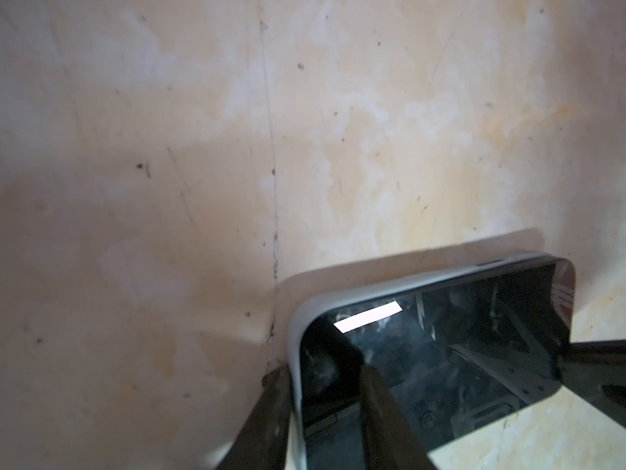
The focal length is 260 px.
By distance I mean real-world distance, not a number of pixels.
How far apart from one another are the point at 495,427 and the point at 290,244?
158 mm

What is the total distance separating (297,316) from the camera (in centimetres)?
9.6

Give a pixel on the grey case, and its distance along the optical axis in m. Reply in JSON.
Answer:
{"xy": [297, 325], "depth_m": 0.094}

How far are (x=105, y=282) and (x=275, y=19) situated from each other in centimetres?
9.1

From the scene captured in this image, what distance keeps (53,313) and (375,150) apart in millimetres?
110

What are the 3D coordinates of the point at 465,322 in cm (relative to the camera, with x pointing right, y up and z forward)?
(6.5, -3.5, 11.0)

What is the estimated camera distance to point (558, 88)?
135mm

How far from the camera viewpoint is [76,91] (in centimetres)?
7.2

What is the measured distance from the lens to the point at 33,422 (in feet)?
0.251

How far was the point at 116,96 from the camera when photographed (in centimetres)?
7.5

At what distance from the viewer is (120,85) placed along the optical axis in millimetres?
75

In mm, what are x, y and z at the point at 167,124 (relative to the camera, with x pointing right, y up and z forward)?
(-42, 30, 79)

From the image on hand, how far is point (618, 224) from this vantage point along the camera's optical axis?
16.9 centimetres

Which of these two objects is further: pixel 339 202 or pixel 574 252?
pixel 574 252

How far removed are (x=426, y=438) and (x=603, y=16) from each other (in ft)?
0.772

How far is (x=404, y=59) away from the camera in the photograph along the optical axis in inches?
4.02

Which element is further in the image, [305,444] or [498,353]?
[498,353]
